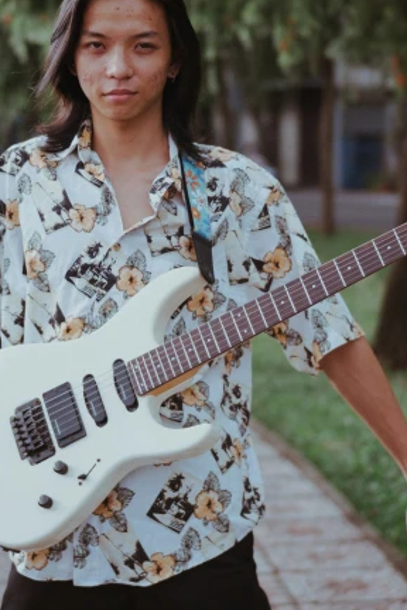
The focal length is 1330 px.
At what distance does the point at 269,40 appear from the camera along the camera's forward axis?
18149mm

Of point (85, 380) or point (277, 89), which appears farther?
point (277, 89)

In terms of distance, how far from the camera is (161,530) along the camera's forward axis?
7.94 ft

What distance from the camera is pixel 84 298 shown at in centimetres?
247

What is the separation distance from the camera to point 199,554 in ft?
7.95

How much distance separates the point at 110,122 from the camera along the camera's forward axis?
2.57 metres

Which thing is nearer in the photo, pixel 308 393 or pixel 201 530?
pixel 201 530

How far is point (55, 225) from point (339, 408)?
6179mm

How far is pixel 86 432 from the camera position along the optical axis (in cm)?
243

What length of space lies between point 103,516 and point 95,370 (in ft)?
0.88

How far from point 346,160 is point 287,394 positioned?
131ft

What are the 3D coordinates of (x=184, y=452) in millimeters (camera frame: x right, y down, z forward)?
(-34, 258, 2340)

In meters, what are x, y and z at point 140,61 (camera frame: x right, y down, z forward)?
(-0.12, -0.46, 2.50)

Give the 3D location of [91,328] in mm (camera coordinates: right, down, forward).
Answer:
(-211, 44, 2485)

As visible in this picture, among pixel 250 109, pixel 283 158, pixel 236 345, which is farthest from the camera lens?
pixel 283 158

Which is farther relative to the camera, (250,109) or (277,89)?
(277,89)

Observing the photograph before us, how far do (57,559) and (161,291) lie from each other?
536mm

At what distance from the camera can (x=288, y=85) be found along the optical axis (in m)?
26.7

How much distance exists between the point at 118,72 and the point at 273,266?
474 mm

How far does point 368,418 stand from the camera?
2.57m

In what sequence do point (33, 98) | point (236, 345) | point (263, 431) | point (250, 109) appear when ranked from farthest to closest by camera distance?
point (250, 109)
point (263, 431)
point (33, 98)
point (236, 345)

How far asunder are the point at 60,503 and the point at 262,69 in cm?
1807

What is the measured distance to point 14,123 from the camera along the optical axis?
17.8 meters
